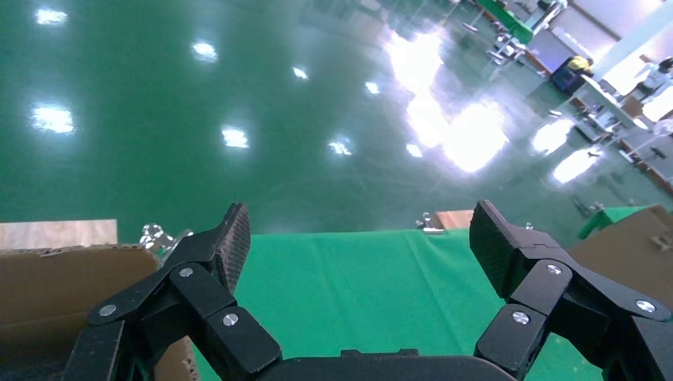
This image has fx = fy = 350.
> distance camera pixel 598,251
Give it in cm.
163.7 cm
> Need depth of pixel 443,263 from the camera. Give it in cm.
85.8 cm
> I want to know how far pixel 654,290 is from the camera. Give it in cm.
149.8 cm
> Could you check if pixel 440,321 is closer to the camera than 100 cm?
yes
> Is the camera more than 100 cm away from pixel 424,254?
no
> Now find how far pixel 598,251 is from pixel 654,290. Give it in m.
0.243 m
